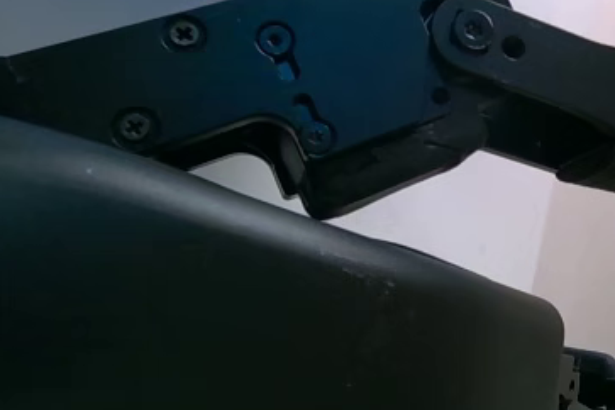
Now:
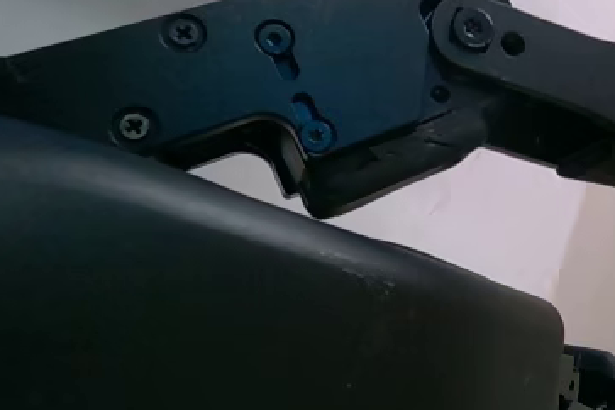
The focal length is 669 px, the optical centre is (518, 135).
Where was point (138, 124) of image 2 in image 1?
on the gripper
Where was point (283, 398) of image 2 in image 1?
on the gripper
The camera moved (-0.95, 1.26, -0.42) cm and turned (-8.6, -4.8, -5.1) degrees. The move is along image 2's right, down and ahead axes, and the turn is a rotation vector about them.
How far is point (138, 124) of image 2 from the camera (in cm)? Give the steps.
Same point in image 1: it moves with the camera, so can't triangulate
Estimated depth: about 7.1 cm
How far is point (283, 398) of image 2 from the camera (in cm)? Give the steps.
Same point in image 1: it moves with the camera, so can't triangulate
Estimated depth: about 6.0 cm
